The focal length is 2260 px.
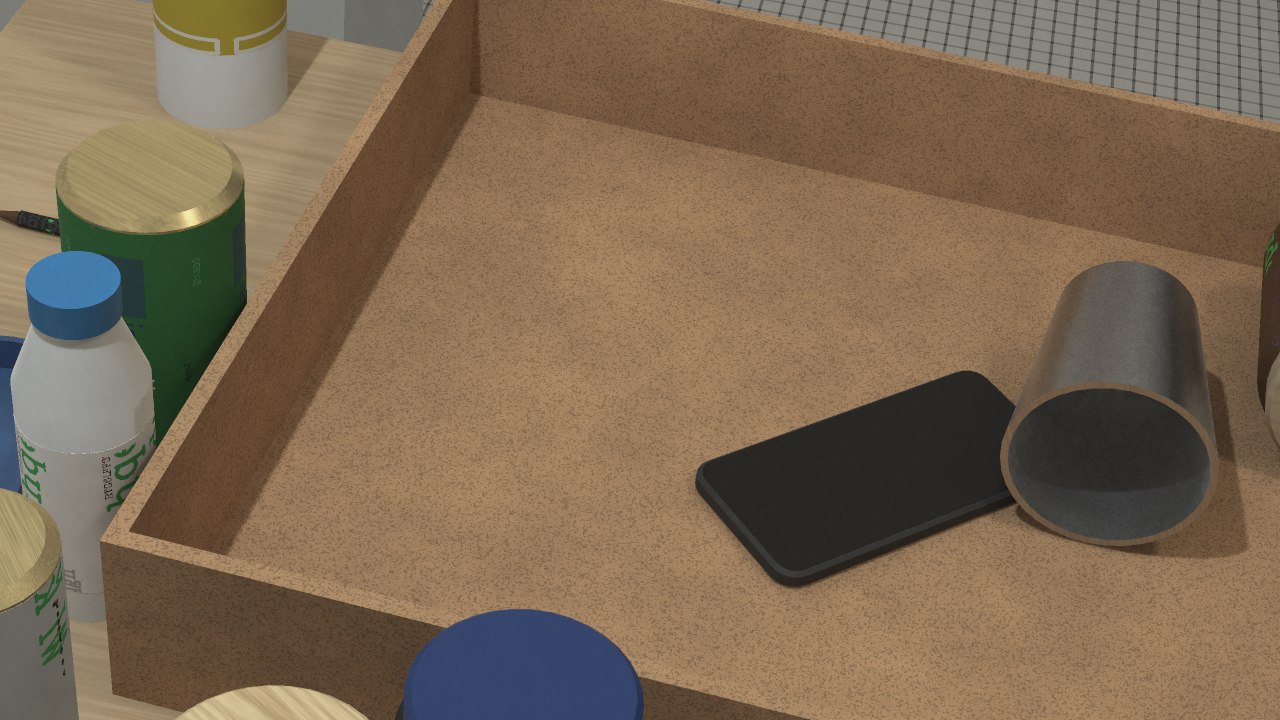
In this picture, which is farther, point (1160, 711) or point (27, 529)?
point (1160, 711)

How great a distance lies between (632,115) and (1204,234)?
0.878ft

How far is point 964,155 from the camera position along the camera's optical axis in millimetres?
1025

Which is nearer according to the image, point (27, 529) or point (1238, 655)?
point (27, 529)

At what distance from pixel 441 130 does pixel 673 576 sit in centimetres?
28.6

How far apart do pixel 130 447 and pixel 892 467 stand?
0.300 m

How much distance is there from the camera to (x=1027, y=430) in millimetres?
881

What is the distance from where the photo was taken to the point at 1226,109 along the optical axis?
98.79 inches

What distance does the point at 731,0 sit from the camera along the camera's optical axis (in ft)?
8.478

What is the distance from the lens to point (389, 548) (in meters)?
0.838

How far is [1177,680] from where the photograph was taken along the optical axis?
82.6cm

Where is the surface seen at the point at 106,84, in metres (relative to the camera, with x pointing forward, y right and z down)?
(1.052, -0.249, -0.128)

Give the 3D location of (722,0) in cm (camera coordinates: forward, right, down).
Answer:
(258.2, 9.4, -41.2)

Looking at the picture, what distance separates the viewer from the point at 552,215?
1003 mm

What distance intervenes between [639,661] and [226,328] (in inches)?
8.69

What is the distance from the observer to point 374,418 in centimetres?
89.1

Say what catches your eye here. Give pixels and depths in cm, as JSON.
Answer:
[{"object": "bottle", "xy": [81, 412], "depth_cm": 73.8}, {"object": "phone", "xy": [865, 478], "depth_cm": 88.0}]

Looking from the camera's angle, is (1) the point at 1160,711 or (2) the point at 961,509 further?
(2) the point at 961,509
